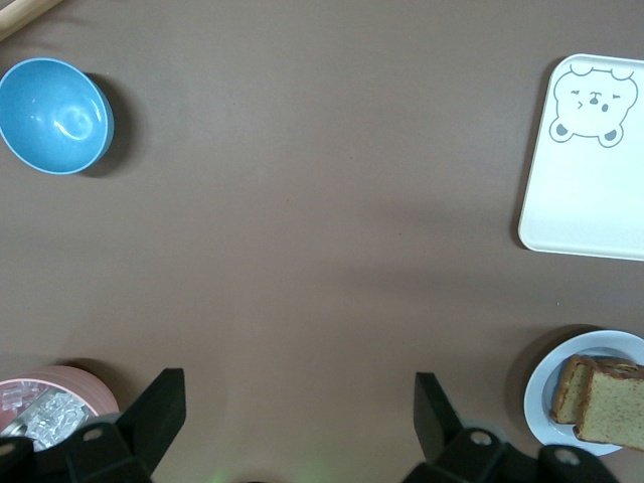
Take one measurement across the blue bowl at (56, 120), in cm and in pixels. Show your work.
True size ~ 13.7 cm
Opposite edges: (56, 59), (56, 173)
Size in pixels = 173 - 59 = 114 px
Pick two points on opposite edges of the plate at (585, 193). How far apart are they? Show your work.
True size ~ 27.2 cm
Opposite edges: (580, 255), (597, 56)
Size in pixels = sqrt((597 - 580)**2 + (255 - 56)**2) = 200 px
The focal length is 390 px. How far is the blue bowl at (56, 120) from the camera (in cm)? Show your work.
Distance from the camera = focal length * true size / size in pixels = 390 * 13.7 / 114 = 46.9 cm
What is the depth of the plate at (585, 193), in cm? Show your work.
Distance from the camera = focal length * true size / size in pixels = 390 * 27.2 / 200 = 53.0 cm
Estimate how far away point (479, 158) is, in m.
0.542
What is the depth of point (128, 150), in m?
0.528
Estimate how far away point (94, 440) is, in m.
0.101
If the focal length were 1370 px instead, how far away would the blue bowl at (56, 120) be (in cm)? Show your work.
Distance from the camera = focal length * true size / size in pixels = 1370 * 13.7 / 114 = 164.6 cm
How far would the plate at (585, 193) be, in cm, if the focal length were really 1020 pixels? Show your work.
Distance from the camera = focal length * true size / size in pixels = 1020 * 27.2 / 200 = 138.7 cm
